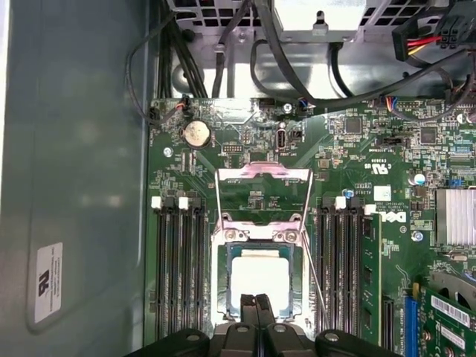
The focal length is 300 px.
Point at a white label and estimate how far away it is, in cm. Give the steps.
Pixel: (49, 282)
Edges: (47, 317), (50, 245)
Size in the image = √((50 − 47)² + (317 − 245)²) = 72 px
Real size ≈ 3.0 cm
Depth = focal length × real size ÷ size in the image = 300 × 3.0 ÷ 72 = 12.5 cm
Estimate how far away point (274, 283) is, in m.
0.219
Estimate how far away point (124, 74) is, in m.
0.198
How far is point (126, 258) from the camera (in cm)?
20.4
